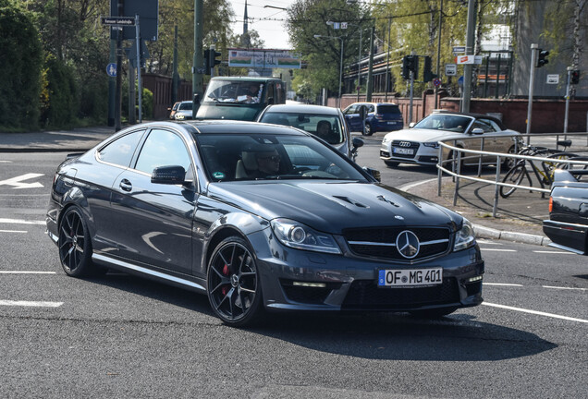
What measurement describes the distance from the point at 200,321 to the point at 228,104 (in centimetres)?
1888

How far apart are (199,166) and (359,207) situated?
140cm

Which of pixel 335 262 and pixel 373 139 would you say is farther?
pixel 373 139

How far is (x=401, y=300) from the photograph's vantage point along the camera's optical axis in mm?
5961

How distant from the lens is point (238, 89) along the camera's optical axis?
25.3 meters

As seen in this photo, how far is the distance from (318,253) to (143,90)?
49.3 meters

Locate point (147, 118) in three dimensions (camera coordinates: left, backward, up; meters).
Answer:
(8.96, -56.25, 4.95)

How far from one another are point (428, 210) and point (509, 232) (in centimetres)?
698

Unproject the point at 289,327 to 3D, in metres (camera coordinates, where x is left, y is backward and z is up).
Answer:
(0.03, -6.34, -0.88)

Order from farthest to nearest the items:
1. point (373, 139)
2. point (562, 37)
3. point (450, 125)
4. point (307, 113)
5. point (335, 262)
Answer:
point (562, 37)
point (373, 139)
point (450, 125)
point (307, 113)
point (335, 262)

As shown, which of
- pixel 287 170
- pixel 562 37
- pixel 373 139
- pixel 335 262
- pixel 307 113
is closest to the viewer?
pixel 335 262

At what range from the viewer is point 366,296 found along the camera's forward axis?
5.87 metres

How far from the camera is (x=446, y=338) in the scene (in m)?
6.16

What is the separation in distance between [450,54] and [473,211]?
48302mm

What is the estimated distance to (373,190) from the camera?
6.73 m

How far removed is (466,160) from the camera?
19641mm

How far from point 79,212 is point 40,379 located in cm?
333

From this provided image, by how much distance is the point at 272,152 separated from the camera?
7.16m

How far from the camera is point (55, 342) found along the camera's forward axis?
5.71 m

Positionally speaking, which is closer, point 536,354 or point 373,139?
point 536,354

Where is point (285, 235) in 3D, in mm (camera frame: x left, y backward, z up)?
(56, -5871, -233)

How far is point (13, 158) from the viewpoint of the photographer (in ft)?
73.5

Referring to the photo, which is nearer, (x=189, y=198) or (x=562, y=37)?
(x=189, y=198)
